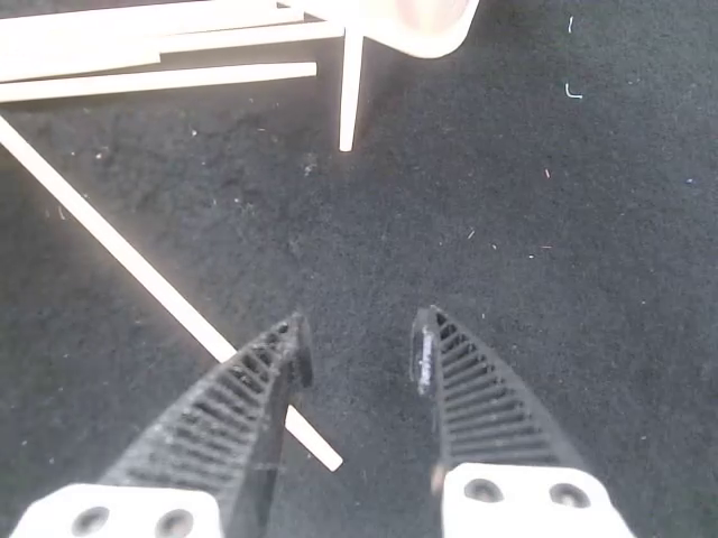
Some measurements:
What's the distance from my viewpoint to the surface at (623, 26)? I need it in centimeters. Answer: 12.9 centimeters from the camera.
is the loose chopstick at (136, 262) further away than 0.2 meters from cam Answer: no
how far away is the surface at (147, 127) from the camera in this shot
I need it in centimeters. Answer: Around 10.3 centimeters.
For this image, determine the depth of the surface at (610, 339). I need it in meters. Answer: That's 0.104 meters.
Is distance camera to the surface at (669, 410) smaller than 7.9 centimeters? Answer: no
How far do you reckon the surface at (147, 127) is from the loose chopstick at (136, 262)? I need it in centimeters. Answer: Roughly 2.9 centimeters.
